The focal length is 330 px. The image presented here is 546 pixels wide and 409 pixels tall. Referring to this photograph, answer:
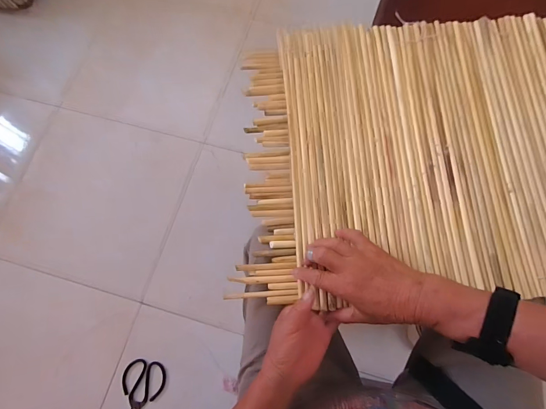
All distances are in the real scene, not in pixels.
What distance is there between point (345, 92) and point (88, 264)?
80.9cm

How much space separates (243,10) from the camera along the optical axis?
1.099 m

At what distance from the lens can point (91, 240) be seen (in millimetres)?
926

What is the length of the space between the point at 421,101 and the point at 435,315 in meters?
0.324

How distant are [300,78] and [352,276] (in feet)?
1.025

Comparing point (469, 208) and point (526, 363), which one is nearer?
point (526, 363)

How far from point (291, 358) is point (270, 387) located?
37mm

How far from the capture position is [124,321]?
2.718 ft

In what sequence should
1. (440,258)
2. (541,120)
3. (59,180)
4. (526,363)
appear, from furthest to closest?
(59,180)
(541,120)
(440,258)
(526,363)

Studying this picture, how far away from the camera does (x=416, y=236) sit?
1.395 feet

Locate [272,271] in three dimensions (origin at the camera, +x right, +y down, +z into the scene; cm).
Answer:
(-0.1, 8.8, 42.0)

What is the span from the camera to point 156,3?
116.9cm

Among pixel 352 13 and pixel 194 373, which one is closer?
pixel 194 373

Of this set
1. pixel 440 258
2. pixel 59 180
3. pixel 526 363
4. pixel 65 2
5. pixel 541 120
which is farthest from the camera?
pixel 65 2

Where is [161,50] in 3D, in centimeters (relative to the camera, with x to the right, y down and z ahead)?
(-35.9, -49.2, 110.8)

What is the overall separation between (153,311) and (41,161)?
60.0 centimetres

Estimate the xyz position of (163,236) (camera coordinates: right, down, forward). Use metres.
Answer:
(-0.303, 0.091, 0.908)

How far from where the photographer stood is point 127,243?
0.916m

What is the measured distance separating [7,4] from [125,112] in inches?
18.74

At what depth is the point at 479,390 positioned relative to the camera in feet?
1.295

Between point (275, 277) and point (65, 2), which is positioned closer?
point (275, 277)

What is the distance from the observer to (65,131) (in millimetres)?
1052

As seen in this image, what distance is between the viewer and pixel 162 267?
885mm
